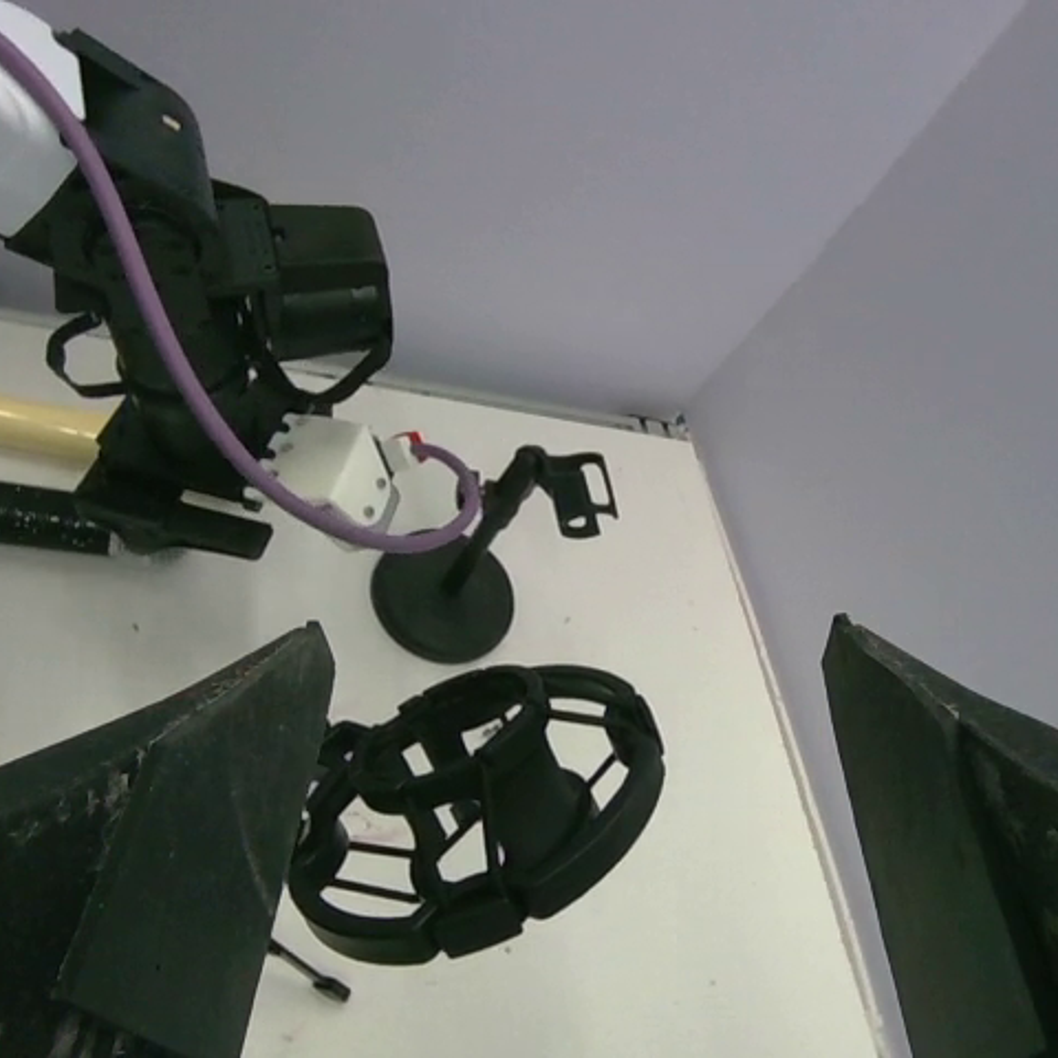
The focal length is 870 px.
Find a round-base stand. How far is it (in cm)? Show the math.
Location: (446, 629)
Edge pixels: (380, 618), (511, 590)
Size in pixels = sqrt((511 - 380)**2 + (618 - 590)**2) = 134 px
Physical size ~ 10.9 cm
Distance = focal length * physical size / size in pixels = 870 * 10.9 / 134 = 70.8 cm
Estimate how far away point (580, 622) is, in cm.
74.7
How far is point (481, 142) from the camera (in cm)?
64.8
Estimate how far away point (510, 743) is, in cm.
20.0
